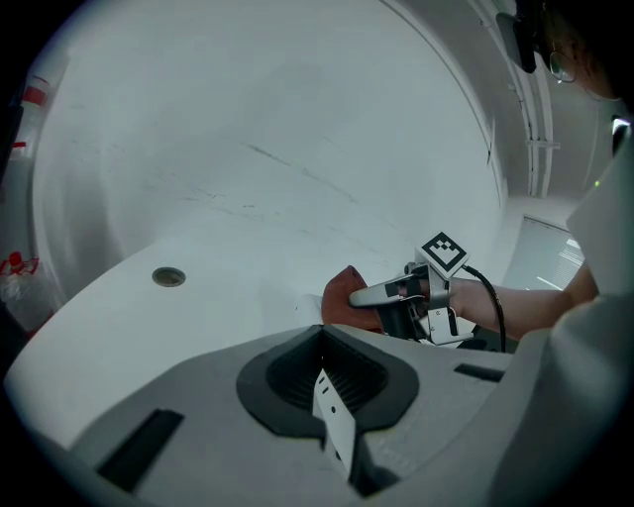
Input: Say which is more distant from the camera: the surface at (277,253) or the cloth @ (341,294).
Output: The surface at (277,253).
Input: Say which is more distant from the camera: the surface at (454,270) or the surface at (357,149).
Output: The surface at (357,149).
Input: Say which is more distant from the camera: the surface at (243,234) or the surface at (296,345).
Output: The surface at (243,234).
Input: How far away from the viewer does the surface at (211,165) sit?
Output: 27.6 cm.
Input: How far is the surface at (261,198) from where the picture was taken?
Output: 34.3 cm.
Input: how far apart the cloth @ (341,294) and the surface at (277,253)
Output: 23.3 cm.
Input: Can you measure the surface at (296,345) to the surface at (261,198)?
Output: 35.0 cm.
